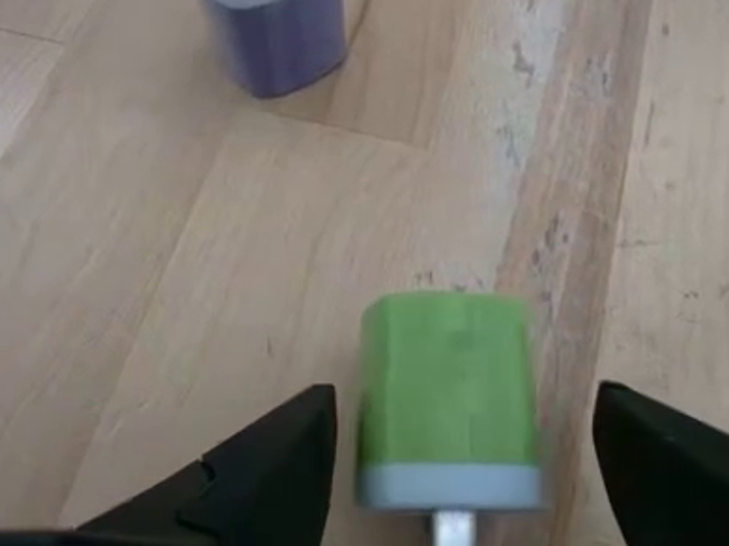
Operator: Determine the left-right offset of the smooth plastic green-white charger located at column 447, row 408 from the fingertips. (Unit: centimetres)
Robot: The TCP must translate sideways to align with the smooth plastic green-white charger, by 0.4 cm to the left.
